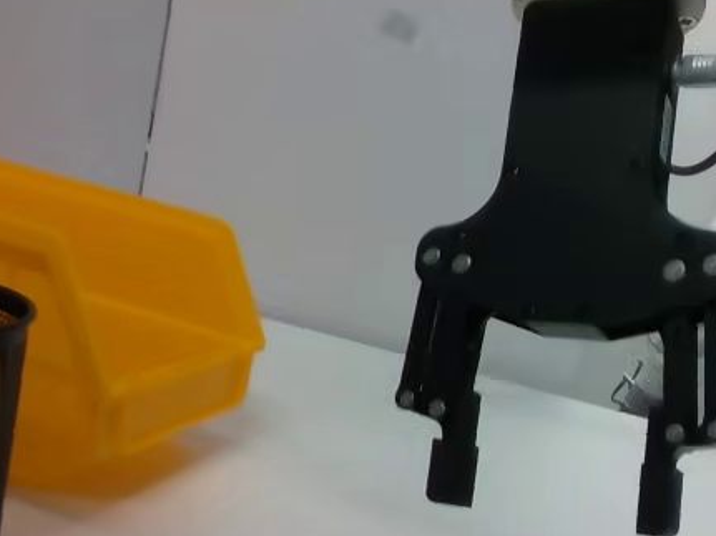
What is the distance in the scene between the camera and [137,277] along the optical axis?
1.861 ft

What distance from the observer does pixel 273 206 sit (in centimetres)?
87.8

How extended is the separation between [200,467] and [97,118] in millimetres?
394

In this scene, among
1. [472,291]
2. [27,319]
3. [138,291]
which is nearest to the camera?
[472,291]

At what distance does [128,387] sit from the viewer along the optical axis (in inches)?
17.18

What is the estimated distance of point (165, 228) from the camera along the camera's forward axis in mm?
558

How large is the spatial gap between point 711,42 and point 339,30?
71.76 inches

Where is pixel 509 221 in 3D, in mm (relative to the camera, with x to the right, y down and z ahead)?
(44, -14, 294)

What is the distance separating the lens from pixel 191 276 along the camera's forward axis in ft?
1.819

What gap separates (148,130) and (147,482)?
1.528 ft

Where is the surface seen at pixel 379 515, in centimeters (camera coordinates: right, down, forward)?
(1.1, 12.4, 50.4)

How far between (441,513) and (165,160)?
48.3cm

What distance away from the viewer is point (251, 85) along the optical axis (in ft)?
2.843

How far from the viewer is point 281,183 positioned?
0.873 m

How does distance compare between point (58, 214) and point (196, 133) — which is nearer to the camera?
point (58, 214)

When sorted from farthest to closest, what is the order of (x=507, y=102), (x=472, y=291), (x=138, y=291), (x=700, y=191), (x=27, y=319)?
(x=700, y=191), (x=507, y=102), (x=138, y=291), (x=27, y=319), (x=472, y=291)

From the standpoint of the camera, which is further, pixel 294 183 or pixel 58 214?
pixel 294 183

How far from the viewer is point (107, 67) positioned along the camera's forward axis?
2.676 feet

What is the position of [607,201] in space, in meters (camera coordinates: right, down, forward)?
(0.070, -0.019, 0.283)

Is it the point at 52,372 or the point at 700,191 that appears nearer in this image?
the point at 52,372

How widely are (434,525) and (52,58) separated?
452 mm

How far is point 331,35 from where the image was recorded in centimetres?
84.5

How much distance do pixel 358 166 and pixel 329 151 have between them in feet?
0.090
